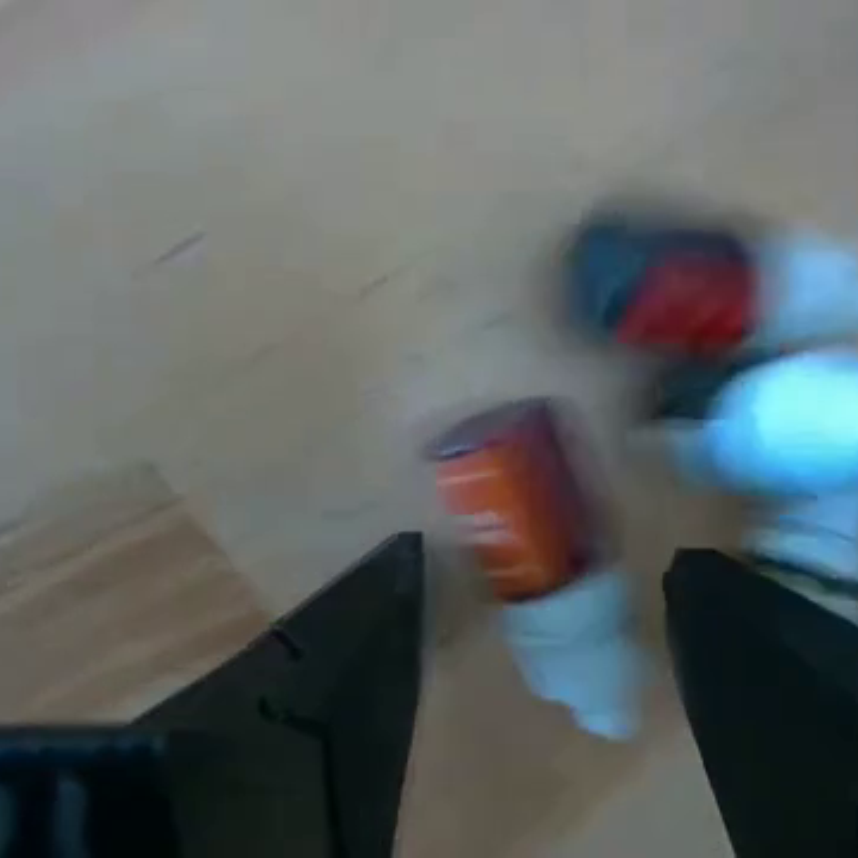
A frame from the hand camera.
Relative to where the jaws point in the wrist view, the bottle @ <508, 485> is 1.4 centimeters up.
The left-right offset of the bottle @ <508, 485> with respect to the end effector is 0.6 centimeters to the left.
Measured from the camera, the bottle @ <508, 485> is 10.4 centimeters away.
